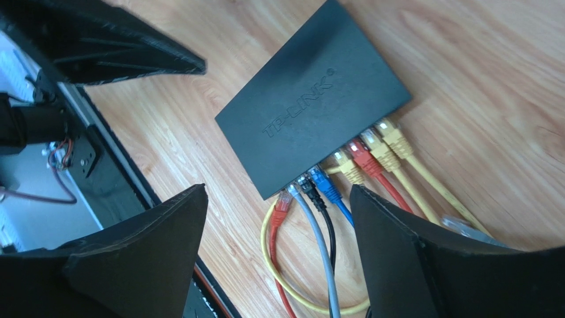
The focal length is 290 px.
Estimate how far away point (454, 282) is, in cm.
5.9
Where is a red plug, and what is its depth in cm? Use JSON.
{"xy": [363, 158], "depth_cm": 23.1}
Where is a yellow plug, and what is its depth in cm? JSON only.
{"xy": [395, 139], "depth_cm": 21.9}
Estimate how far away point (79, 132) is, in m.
0.47
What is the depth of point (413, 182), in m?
0.23
